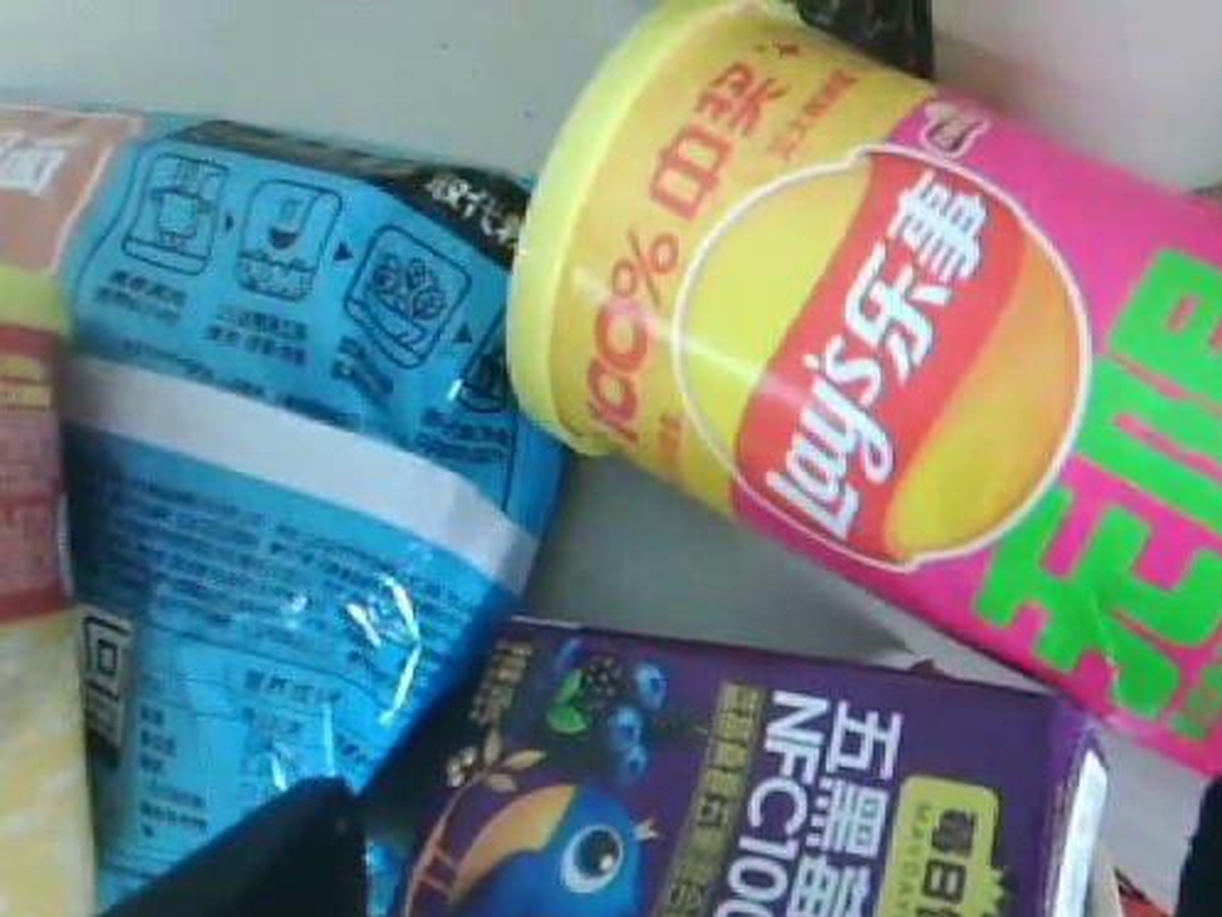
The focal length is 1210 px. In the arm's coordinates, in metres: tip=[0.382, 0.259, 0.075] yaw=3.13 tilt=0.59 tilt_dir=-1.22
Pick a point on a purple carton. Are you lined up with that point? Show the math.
Purple carton: at (741, 898)
Going straight down, the gripper lands at: (822, 845)
Offset right in the picture ≈ -0.010 m
Offset up in the picture ≈ -0.006 m
Picture right, in the arm's axes = (cos(yaw), sin(yaw)) = (cos(3.13), sin(3.13)) = (-1.000, 0.012)
Picture up, in the arm's axes = (-sin(yaw), cos(yaw)) = (-0.012, -1.000)
Move = offset right * picture right + offset up * picture up = -0.010 * (-1.000, 0.012) + (-0.006) * (-0.012, -1.000) = (0.010, 0.006) m
New position = tip + move = (0.382, 0.259) + (0.010, 0.006) = (0.392, 0.265) m
Length of the move = sqrt(0.010^2 + 0.006^2) = 0.012 m
Lined up (within 0.02 m)? 0.012 < 0.02, so yes
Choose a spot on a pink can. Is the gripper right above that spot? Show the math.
Pink can: at (1107, 470)
Going straight down, the gripper lands at: (822, 845)
Offset right in the picture ≈ 0.034 m
Offset up in the picture ≈ 0.041 m
Picture right, in the arm's axes = (cos(yaw), sin(yaw)) = (cos(3.13), sin(3.13)) = (-1.000, 0.012)
Picture up, in the arm's axes = (-sin(yaw), cos(yaw)) = (-0.012, -1.000)
Move = offset right * picture right + offset up * picture up = 0.034 * (-1.000, 0.012) + 0.041 * (-0.012, -1.000) = (-0.034, -0.041) m
New position = tip + move = (0.382, 0.259) + (-0.034, -0.041) = (0.348, 0.218) m
Length of the move = sqrt((-0.034)^2 + (-0.041)^2) = 0.053 m
Lined up (within 0.02 m)? 0.053 >= 0.02, so no
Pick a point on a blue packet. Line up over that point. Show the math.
Blue packet: at (274, 470)
Going straight down, the gripper lands at: (822, 845)
Offset right in the picture ≈ -0.079 m
Offset up in the picture ≈ 0.049 m
Picture right, in the arm's axes = (cos(yaw), sin(yaw)) = (cos(3.13), sin(3.13)) = (-1.000, 0.012)
Picture up, in the arm's axes = (-sin(yaw), cos(yaw)) = (-0.012, -1.000)
Move = offset right * picture right + offset up * picture up = -0.079 * (-1.000, 0.012) + 0.049 * (-0.012, -1.000) = (0.078, -0.050) m
New position = tip + move = (0.382, 0.259) + (0.078, -0.050) = (0.460, 0.209) m
Length of the move = sqrt(0.078^2 + (-0.050)^2) = 0.093 m
Already lined up (within 0.02 m)? 0.093 >= 0.02, so no
